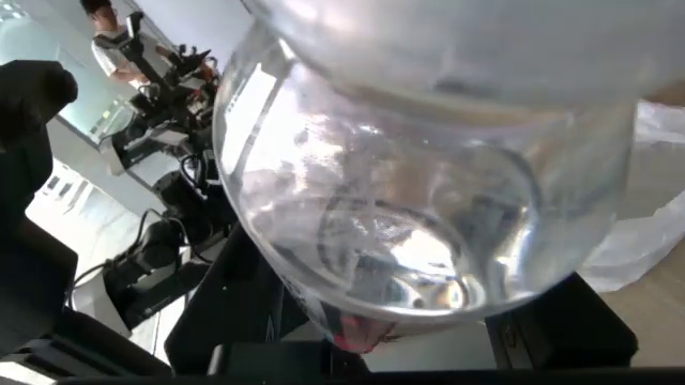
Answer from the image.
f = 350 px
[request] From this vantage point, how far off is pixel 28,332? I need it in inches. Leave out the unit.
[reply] 10.7
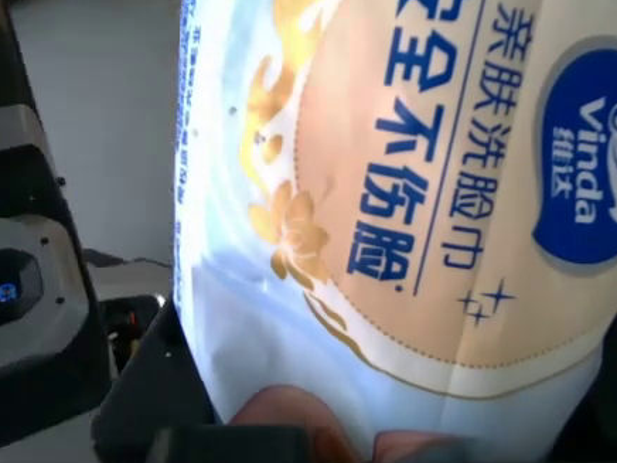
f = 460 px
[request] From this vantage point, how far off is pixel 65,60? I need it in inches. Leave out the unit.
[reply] 52.4
